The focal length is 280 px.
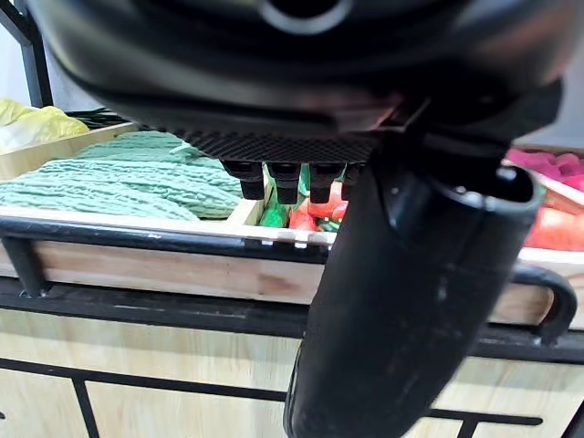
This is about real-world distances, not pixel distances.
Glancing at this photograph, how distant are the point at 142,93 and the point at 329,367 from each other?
6.9cm

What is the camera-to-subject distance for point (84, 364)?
1.016 ft

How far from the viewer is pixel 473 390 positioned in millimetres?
286

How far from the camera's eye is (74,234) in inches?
9.06

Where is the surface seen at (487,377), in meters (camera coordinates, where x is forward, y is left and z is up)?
(0.280, -0.182, -0.146)

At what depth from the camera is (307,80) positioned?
0.153ft

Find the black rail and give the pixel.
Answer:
[137,242]

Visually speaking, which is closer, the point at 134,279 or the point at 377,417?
the point at 377,417

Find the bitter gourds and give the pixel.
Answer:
[119, 178]

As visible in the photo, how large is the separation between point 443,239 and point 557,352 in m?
0.308

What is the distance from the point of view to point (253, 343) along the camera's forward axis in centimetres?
28.3

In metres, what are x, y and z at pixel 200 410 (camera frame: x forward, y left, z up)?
(0.321, 0.122, -0.206)

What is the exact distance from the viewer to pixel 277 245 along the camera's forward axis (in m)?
0.226

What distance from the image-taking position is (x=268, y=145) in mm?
74

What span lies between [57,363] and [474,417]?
464 millimetres

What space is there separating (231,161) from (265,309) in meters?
0.166

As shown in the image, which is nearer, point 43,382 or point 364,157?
point 364,157

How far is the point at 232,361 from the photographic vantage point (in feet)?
0.965

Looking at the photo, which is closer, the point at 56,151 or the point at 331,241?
the point at 331,241
